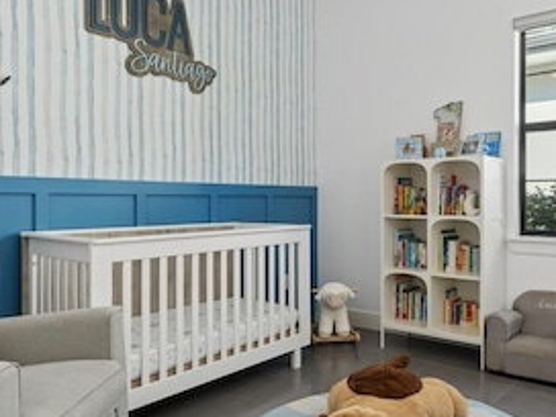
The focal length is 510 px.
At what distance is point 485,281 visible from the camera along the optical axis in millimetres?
2931

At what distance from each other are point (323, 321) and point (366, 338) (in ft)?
1.22

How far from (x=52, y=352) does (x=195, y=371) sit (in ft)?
2.28

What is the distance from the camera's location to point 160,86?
326 centimetres

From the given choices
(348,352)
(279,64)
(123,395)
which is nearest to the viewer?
(123,395)

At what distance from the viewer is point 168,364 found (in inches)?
97.7

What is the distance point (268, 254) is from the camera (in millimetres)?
3005

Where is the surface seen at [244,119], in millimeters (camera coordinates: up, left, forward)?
(643, 200, 3751)

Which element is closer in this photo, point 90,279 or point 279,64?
point 90,279

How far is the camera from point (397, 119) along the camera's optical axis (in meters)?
3.68

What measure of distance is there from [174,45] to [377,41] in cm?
150

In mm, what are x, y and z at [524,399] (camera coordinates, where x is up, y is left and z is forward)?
(-960, -1248, 2378)

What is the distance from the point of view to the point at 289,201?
13.4ft

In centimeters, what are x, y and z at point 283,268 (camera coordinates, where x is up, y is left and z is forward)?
(-36, -6, 307)

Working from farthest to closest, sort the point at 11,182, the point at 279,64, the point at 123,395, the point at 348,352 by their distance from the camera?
the point at 279,64, the point at 348,352, the point at 11,182, the point at 123,395

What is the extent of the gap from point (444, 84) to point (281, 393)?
2276 millimetres

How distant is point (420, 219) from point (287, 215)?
111 cm

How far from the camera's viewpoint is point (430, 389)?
6.88 ft

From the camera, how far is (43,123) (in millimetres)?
2820

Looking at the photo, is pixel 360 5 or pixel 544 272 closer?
pixel 544 272

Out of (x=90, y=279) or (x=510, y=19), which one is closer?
(x=90, y=279)

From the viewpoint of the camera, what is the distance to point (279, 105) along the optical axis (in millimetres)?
4000

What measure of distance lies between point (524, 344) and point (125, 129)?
8.46ft
